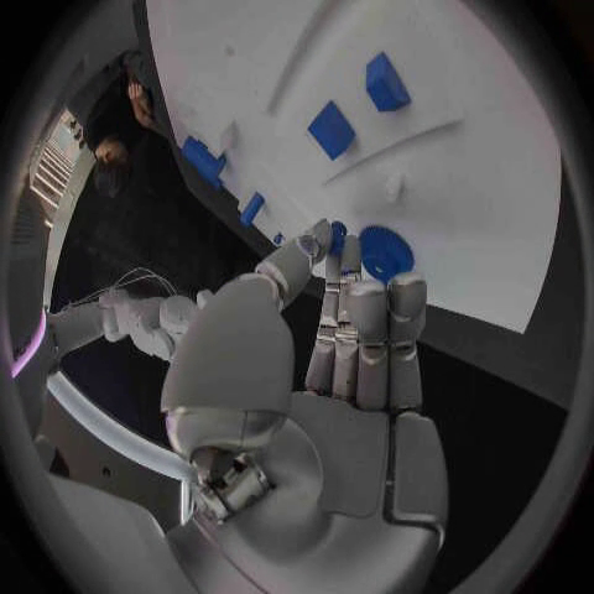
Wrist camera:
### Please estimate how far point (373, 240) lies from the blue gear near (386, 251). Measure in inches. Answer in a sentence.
A straight line from point (373, 240) to the blue gear near (386, 251) would be 0.6in long.

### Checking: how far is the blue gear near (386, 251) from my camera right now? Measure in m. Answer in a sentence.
From where the picture was taken, the blue gear near (386, 251) is about 0.135m away.

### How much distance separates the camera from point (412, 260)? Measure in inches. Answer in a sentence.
Point (412, 260) has a depth from the camera of 5.2in.

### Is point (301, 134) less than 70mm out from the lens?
no

